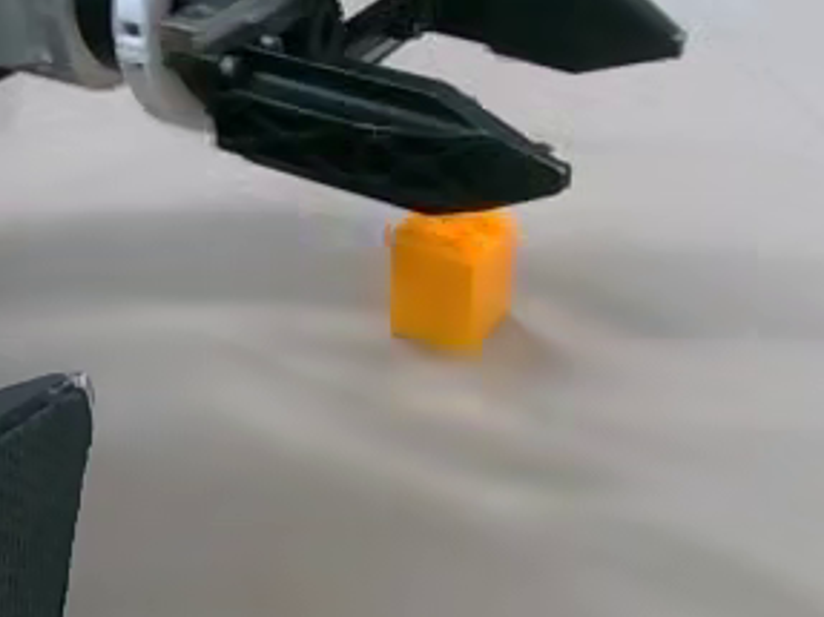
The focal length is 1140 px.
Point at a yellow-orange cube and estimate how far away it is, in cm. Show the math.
Position in the image: (449, 276)
Opposite edges: (387, 285), (511, 281)
Size in the image = sqrt((511 - 387)**2 + (285 - 281)**2) = 124 px
True size ~ 3.9 cm
Distance from the camera = focal length * true size / size in the image = 1140 * 3.9 / 124 = 35.9 cm
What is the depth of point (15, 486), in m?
0.081
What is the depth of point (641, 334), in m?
0.365
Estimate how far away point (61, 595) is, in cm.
9.2
